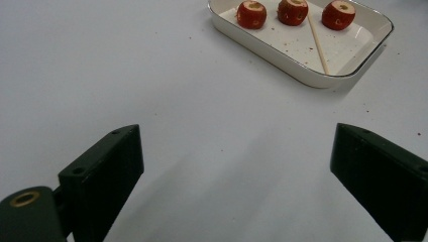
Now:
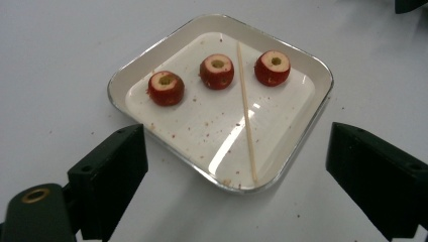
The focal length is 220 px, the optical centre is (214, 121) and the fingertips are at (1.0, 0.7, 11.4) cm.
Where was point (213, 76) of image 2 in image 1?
[293, 8]
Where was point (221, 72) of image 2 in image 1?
[300, 6]
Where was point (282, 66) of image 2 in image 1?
[349, 10]
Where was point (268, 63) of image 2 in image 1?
[337, 6]
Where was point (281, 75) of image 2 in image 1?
[348, 16]
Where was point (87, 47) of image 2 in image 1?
out of view
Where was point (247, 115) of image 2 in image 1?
[318, 43]
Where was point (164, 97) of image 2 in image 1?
[252, 18]
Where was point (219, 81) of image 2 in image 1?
[296, 15]
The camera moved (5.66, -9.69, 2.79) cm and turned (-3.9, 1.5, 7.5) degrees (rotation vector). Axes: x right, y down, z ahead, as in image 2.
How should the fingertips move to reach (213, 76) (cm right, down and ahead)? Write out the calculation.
Same point in image 1: (293, 8)
Lens distortion: small
Without the rotation = (293, 8) rotated by (3.9, -1.5, -7.5) degrees = (273, -20)
Disparity in y = -20 − 76 = -96 px
Pixels from centre = -20 − 121 = -141 px
Depth = (focal length × move down − pixels from centre × move ahead) ÷ disparity = (220 × (-9.69) − (-141) × 2.79) ÷ (-96) = (-2131.8 − (-393.39)) ÷ (-96) = -1738.41 ÷ (-96) = 18.1 cm
Right of the camera = (x − centre x) × depth ÷ focal length = (213 − 214) × 18.1 ÷ 220 = -0.1 cm
Down from the camera = (y − centre y) × depth ÷ focal length = (76 − 121) × 18.1 ÷ 220 = -3.7 cm
From the fingertips = (right, down, depth) − fingertips = (-0.1, -3.7, 18.1) − (1.0, 0.7, 11.4) = (-1.1, -4.4, 6.7) cm
If I closed now, would that point be between the fingertips? no
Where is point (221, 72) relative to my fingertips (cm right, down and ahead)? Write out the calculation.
Same point in image 1: (300, 6)
Lens distortion: small
Without the rotation = (300, 6) rotated by (3.9, -1.5, -7.5) degrees = (280, -23)
Disparity in y = -23 − 72 = -95 px
Pixels from centre = -23 − 121 = -144 px
Depth = (focal length × move down − pixels from centre × move ahead) ÷ disparity = (220 × (-9.69) − (-144) × 2.79) ÷ (-95) = (-2131.8 − (-401.76)) ÷ (-95) = -1730.04 ÷ (-95) = 18.2 cm
Right of the camera = (x − centre x) × depth ÷ focal length = (221 − 214) × 18.2 ÷ 220 = 0.6 cm
Down from the camera = (y − centre y) × depth ÷ focal length = (72 − 121) × 18.2 ÷ 220 = -4.1 cm
From the fingertips = (right, down, depth) − fingertips = (0.6, -4.1, 18.2) − (1.0, 0.7, 11.4) = (-0.4, -4.8, 6.8) cm
If I closed now, would that point be between the fingertips? no
